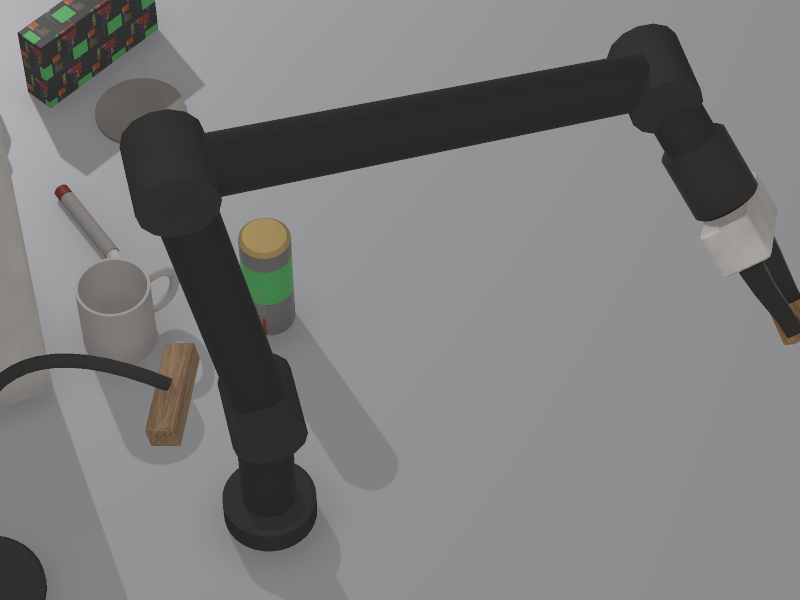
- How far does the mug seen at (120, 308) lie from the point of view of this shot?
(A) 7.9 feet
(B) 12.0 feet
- (A)
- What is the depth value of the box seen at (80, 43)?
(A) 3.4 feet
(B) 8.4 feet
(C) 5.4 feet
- (B)
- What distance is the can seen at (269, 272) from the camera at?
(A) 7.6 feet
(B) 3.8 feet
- (A)
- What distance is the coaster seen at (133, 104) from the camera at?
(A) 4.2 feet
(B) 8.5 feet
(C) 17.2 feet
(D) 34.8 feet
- (B)
